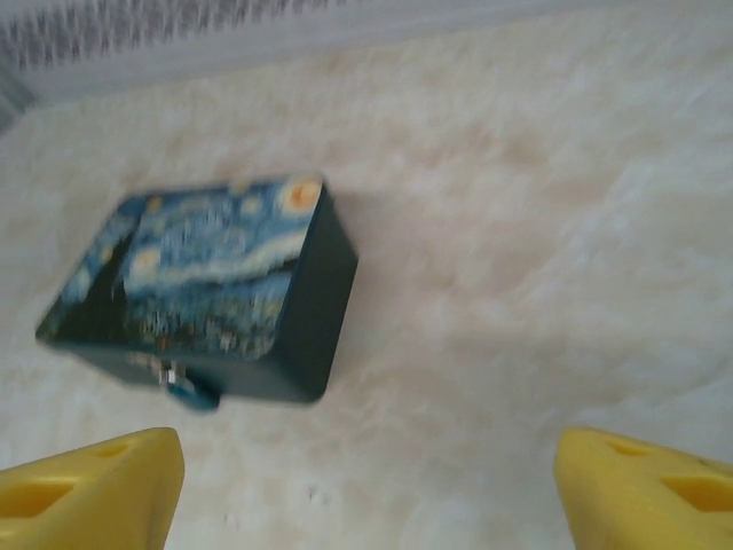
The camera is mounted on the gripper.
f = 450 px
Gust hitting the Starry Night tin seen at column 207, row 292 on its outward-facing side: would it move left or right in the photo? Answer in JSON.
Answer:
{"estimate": "right"}
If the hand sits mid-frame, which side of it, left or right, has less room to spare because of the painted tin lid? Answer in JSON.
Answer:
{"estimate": "left"}
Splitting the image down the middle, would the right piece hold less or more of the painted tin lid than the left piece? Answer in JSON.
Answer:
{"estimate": "less"}
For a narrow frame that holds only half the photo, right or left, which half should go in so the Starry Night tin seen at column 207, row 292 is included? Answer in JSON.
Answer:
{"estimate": "left"}
